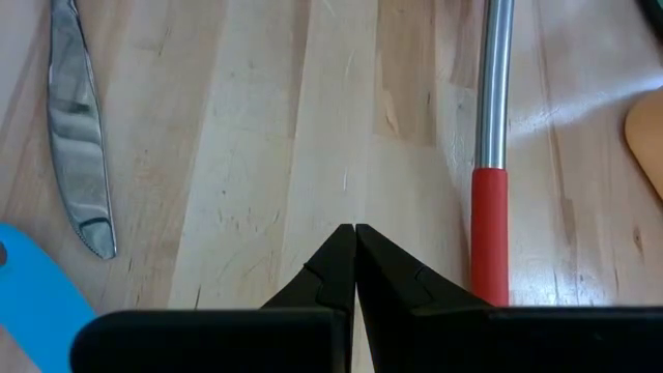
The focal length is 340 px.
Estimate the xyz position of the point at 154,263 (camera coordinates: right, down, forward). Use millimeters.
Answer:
(-75, 34, 144)

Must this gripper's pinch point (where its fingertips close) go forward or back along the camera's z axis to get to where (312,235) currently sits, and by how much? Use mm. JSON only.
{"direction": "forward", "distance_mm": 60}

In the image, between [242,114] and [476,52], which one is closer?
[242,114]

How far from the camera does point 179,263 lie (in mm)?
147

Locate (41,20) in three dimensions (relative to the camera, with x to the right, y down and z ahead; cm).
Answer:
(-13.0, -7.4, 15.2)

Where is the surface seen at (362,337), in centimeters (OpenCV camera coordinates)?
(1.6, 7.5, 16.5)

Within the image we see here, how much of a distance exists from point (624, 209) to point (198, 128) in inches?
11.64

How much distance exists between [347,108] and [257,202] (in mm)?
74

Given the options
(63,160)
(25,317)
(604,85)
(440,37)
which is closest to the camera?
(25,317)

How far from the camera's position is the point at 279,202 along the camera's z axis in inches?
6.59

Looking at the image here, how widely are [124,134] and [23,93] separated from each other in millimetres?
42

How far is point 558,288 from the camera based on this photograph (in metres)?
0.211

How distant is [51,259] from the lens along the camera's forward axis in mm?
127

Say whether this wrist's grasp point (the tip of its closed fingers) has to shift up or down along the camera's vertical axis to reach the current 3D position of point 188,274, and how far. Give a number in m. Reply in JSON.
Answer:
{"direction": "down", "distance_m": 0.021}

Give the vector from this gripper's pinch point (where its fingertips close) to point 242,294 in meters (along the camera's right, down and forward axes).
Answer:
(-0.050, 0.031, 0.043)

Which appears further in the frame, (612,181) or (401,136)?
(612,181)

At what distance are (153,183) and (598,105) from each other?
0.319 m

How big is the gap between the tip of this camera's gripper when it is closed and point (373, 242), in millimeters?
20

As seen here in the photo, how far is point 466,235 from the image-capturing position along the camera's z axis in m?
0.198

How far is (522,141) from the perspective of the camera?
0.755ft

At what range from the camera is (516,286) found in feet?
0.659

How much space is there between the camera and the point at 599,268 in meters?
0.225

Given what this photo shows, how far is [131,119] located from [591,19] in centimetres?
36.2

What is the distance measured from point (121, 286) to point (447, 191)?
172 mm

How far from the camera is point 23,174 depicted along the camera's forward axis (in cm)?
13.6

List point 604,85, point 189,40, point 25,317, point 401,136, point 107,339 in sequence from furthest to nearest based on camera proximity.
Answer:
point 604,85
point 401,136
point 189,40
point 25,317
point 107,339

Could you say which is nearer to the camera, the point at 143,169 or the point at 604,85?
the point at 143,169
